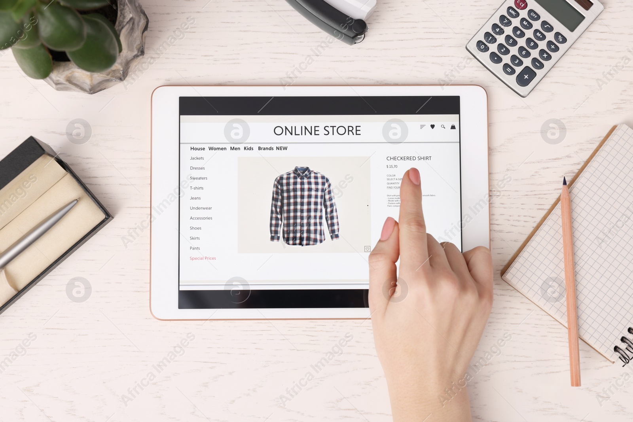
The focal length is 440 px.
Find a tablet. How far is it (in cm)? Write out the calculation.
Position in the image: (301, 192)
Opposite edges: (152, 235), (486, 141)
Size in the image = sqrt((486 - 152)^2 + (235 - 141)^2) = 347 px
True size: about 25.6 cm
Depth = focal length * true size / size in the image = 440 * 25.6 / 347 = 32.5 cm
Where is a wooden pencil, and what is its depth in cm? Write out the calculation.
Position in the image: (569, 289)
Opposite edges: (564, 177), (575, 386)
Size in the image = sqrt((575 - 564)^2 + (386 - 177)^2) = 209 px
True size: about 14.9 cm
Depth = focal length * true size / size in the image = 440 * 14.9 / 209 = 31.4 cm
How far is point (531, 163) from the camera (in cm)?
33.3
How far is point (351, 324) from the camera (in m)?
0.325
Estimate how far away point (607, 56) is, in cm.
33.2
